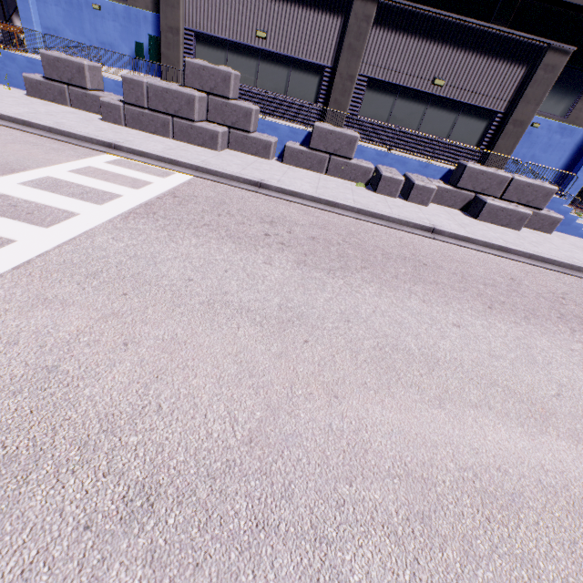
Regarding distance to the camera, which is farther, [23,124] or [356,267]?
[23,124]

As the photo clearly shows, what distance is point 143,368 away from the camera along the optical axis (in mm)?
3295

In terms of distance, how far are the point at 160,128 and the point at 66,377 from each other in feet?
39.2

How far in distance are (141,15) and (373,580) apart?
2881 cm

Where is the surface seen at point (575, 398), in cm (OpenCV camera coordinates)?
(440, 166, 452)

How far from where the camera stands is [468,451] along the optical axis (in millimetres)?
3338

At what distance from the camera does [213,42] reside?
13180mm

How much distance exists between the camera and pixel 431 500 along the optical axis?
2805 mm

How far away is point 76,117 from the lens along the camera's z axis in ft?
38.0

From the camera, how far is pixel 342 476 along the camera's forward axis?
2805 mm

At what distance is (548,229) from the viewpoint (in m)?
12.9

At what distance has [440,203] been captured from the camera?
12.9m

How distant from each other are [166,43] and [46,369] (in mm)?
16001

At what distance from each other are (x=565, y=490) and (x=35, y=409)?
550cm

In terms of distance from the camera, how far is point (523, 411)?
159 inches

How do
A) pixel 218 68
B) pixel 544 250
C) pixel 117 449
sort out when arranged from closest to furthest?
pixel 117 449 → pixel 544 250 → pixel 218 68

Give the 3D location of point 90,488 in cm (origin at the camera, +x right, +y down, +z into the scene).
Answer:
(-159, 156, 231)

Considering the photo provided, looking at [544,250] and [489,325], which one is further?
[544,250]

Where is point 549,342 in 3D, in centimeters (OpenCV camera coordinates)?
(508, 101, 574)

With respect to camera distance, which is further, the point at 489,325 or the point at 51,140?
the point at 51,140

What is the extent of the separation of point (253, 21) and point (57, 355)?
50.8ft

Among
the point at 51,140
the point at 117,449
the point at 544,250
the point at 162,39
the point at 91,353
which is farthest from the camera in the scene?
the point at 162,39

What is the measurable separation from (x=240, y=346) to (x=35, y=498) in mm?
2263
